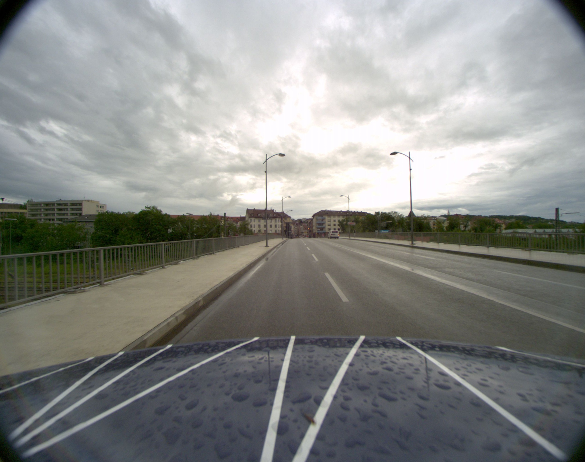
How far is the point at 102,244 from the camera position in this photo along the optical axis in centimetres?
7321

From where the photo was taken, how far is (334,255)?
1302 centimetres

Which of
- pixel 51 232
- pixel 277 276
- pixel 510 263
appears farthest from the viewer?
pixel 51 232

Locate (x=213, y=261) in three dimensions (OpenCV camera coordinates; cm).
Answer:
(-402, 142, 1034)

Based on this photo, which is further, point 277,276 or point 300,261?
point 300,261

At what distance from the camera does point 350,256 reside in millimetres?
12728

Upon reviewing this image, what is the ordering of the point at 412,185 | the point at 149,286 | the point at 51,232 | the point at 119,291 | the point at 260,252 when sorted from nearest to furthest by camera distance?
the point at 119,291, the point at 149,286, the point at 260,252, the point at 412,185, the point at 51,232

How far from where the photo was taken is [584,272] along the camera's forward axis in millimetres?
7149

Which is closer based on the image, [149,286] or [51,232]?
[149,286]

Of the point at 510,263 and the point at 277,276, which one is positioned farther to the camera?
the point at 510,263

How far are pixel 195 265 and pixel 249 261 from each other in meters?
2.59

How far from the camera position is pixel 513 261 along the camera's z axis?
31.1 ft

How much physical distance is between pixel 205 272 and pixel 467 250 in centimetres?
1604

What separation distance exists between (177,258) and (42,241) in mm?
102071

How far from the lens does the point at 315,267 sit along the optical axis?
9.15 m

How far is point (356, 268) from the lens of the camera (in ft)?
28.5

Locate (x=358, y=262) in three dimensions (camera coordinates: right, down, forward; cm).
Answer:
(321, 145, 1022)

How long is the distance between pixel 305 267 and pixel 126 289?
6261mm

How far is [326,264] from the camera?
9.78 metres

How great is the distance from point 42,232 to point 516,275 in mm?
111873

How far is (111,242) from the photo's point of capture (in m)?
74.5

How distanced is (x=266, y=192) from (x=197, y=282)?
1372 cm

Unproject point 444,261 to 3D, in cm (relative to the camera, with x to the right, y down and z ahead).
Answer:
(761, 144, 1037)
